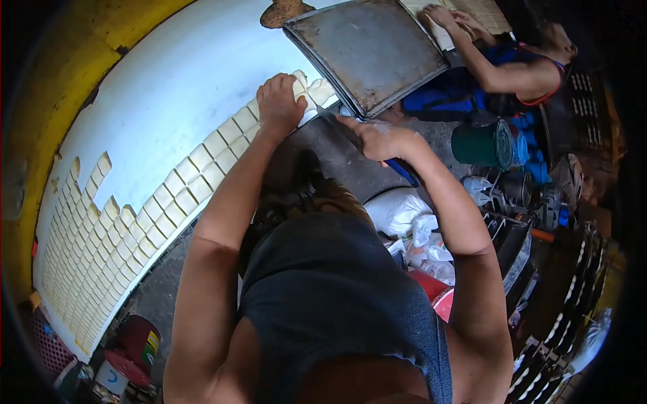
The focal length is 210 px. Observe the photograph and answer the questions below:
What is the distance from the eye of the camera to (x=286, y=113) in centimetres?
38.4

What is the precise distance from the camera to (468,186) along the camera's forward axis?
146.6 centimetres

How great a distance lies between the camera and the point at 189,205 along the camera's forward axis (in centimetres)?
42.1

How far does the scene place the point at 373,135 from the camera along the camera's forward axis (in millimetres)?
317

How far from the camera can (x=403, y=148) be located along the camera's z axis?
0.951ft

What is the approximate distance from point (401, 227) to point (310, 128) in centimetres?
82.9

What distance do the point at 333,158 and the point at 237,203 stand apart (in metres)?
1.057

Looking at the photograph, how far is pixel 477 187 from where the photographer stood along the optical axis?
137.0cm

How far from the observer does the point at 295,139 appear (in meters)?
1.225

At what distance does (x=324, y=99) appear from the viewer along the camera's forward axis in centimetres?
45.1

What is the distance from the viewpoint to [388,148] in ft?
1.006

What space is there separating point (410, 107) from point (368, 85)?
0.491 meters

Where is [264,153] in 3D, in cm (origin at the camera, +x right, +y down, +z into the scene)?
(-9.2, -9.6, 36.4)

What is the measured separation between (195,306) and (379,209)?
4.177ft

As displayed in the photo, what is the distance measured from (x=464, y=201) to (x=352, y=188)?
3.763 ft

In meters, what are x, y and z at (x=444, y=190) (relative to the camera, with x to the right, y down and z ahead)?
(0.200, -0.023, 0.273)

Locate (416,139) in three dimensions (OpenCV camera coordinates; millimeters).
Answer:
(156, -102, 280)

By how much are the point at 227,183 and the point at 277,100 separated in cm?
19.6
